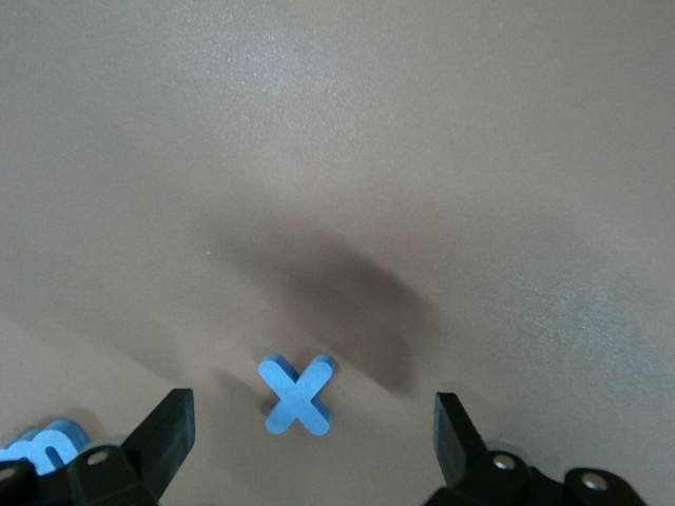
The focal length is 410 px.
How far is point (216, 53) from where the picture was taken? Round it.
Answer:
Roughly 0.15 m.
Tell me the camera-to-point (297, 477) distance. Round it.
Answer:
It's about 0.18 m away.
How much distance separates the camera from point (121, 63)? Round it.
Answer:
Somewhere near 0.15 m.
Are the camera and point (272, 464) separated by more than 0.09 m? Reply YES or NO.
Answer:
YES
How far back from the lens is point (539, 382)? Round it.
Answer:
Roughly 0.16 m from the viewpoint.
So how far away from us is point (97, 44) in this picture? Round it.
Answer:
I'd say 0.15 m.
